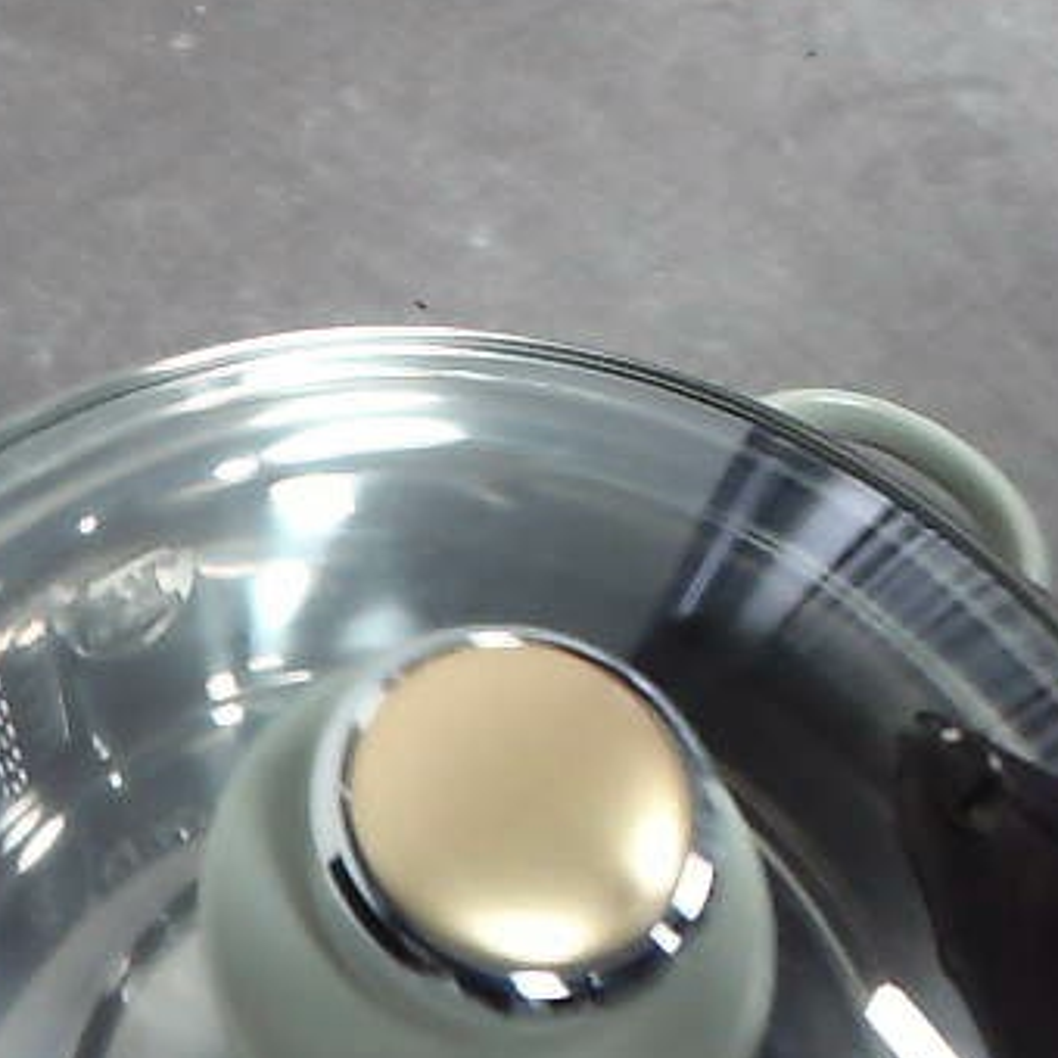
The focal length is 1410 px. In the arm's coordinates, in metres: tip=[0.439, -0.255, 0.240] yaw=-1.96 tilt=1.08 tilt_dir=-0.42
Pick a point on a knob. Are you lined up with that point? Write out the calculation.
Knob: pixel (486, 916)
Spot straight below the gripper: (411, 897)
Error right in the picture: about 0.008 m
Error up in the picture: about -0.002 m
Picture right, in the arm's axes = (cos(yaw), sin(yaw)) = (cos(-1.96), sin(-1.96)) = (-0.379, -0.925)
Picture up, in the arm's axes = (-sin(yaw), cos(yaw)) = (0.925, -0.379)
Move = error right * picture right + error up * picture up = 0.008 * (-0.379, -0.925) + (-0.002) * (0.925, -0.379) = (-0.005, -0.007) m
New position = tip + move = (0.439, -0.255) + (-0.005, -0.007) = (0.434, -0.262) m
Length of the move = sqrt((-0.005)^2 + (-0.007)^2) = 0.009 m
Lined up (within 0.02 m)? 0.009 < 0.02, so yes
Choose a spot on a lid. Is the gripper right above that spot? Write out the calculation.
Lid: pixel (191, 577)
Spot straight below the gripper: (411, 897)
Error right in the picture: about -0.039 m
Error up in the picture: about 0.094 m
Picture right, in the arm's axes = (cos(yaw), sin(yaw)) = (cos(-1.96), sin(-1.96)) = (-0.379, -0.925)
Picture up, in the arm's axes = (-sin(yaw), cos(yaw)) = (0.925, -0.379)
Move = error right * picture right + error up * picture up = -0.039 * (-0.379, -0.925) + 0.094 * (0.925, -0.379) = (0.102, 0.000) m
New position = tip + move = (0.439, -0.255) + (0.102, 0.000) = (0.541, -0.255) m
Length of the move = sqrt(0.102^2 + 0.000^2) = 0.102 m
Lined up (within 0.02 m)? 0.102 >= 0.02, so no
